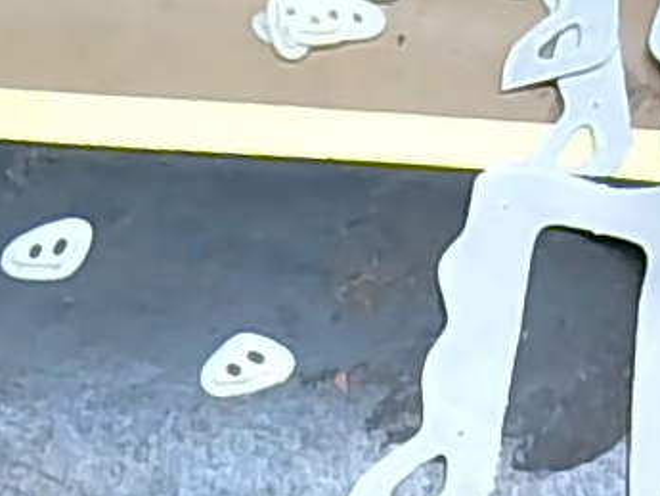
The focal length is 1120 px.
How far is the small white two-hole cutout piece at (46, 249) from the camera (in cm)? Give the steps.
Endpoints: (0, 265), (94, 236)
Physical size ≈ 2.9 cm
Size in pixels = √((94 - 0)² + (265 - 236)²) = 98 px
Distance = focal length × physical size / size in pixels = 1120 × 2.9 / 98 = 33.1 cm
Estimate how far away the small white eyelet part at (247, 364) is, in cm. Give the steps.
Endpoints: (199, 384), (294, 356)
Physical size ≈ 2.8 cm
Size in pixels = √((294 - 199)² + (384 - 356)²) = 99 px
Distance = focal length × physical size / size in pixels = 1120 × 2.8 / 99 = 31.7 cm
